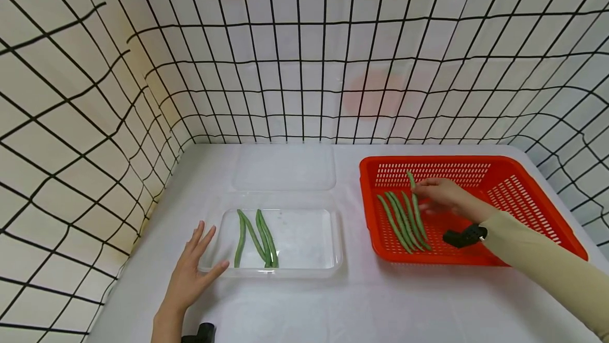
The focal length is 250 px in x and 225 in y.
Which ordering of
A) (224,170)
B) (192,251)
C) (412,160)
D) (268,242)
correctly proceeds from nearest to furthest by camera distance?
(192,251) → (268,242) → (412,160) → (224,170)

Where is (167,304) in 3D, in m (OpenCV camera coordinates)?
(-0.228, 0.246, 0.413)

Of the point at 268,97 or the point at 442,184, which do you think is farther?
the point at 268,97

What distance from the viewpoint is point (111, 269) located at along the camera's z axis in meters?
0.488

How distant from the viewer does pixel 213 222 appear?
1.971ft

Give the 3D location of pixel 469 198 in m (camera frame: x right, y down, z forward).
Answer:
(0.286, 0.053, 0.451)

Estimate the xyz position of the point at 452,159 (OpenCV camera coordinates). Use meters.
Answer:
(0.350, -0.031, 0.610)

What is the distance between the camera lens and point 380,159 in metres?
0.610

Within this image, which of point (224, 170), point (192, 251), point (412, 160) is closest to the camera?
point (192, 251)

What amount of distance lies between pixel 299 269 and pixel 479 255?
0.330 m

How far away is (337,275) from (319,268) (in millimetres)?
39

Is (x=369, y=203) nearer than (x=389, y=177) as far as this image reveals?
Yes

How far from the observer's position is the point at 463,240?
436 mm

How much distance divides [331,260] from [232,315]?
8.86 inches

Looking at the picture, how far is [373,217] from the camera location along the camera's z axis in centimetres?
50.0

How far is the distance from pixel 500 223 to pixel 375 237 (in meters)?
0.185

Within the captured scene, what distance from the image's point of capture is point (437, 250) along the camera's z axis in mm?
549

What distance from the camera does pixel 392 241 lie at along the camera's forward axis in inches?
22.53

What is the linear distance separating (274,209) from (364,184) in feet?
0.757

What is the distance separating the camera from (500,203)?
600 millimetres

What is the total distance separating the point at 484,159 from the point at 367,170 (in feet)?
0.880

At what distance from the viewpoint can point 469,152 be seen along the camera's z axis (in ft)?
2.383

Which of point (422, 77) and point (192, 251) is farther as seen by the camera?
point (422, 77)
